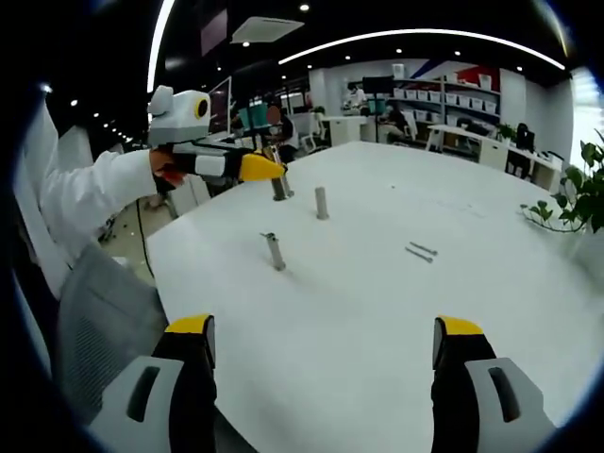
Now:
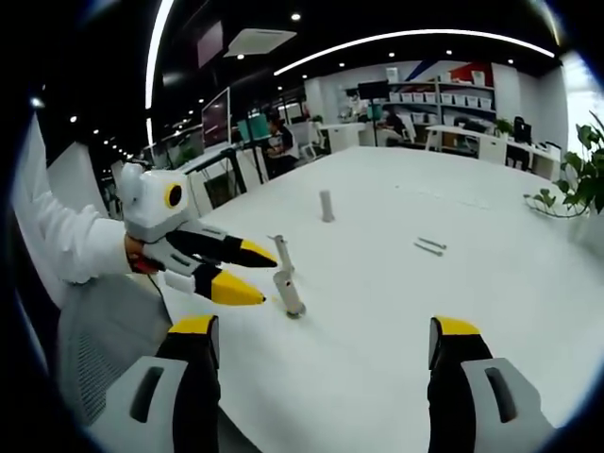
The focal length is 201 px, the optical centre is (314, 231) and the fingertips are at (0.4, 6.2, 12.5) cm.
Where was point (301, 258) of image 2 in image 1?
[294, 253]
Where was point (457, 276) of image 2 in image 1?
[446, 283]
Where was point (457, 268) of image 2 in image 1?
[447, 275]
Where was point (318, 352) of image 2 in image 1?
[308, 348]
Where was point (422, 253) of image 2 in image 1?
[413, 258]
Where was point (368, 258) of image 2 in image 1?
[359, 259]
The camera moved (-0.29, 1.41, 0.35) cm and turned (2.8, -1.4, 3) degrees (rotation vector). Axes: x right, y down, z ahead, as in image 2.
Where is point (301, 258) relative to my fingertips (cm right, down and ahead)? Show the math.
Same point in image 1: (294, 253)
Lens distortion: small
With the camera's turn undone = (294, 253) rotated by (-2.8, 1.4, -3) degrees = (300, 264)
Parallax in y = 264 − 258 = 6 px, too small to triangulate
Depth by eye ≈ 33.1 cm
Right of the camera = (x − centre x) × depth ÷ focal length = (301 − 314) × 33.1 ÷ 201 = -2.1 cm
Down from the camera = (y − centre y) × depth ÷ focal length = (258 − 231) × 33.1 ÷ 201 = 4.4 cm
Offset = (right, down, depth) − fingertips = (-2.1, 4.4, 33.1) − (0.4, 6.2, 12.5) = (-2.5, -1.8, 20.6) cm
Between the fingers? no
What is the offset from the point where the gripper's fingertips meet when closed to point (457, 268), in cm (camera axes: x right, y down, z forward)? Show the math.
Same point in image 1: (447, 275)
Lens distortion: large, but it mostly cancels out here
With the camera's turn undone = (447, 275) rotated by (-2.8, 1.4, -3) degrees = (458, 279)
Parallax in y = 279 − 268 = 11 px
Pixels from centre = 279 − 231 = 48 px
Depth = (focal length × move down − pixels from centre × move ahead) ÷ parallax = (201 × 1.41 − 48 × 0.35) ÷ 11 = (283.41 − 16.8) ÷ 11 = 266.61 ÷ 11 = 24.2 cm
Right of the camera ≈ 21.3 cm
Down from the camera ≈ 5.5 cm
Offset = (right, down, depth) − fingertips = (21.3, 5.5, 24.2) − (0.4, 6.2, 12.5) = (20.9, -0.7, 11.7) cm
Between the fingers? no
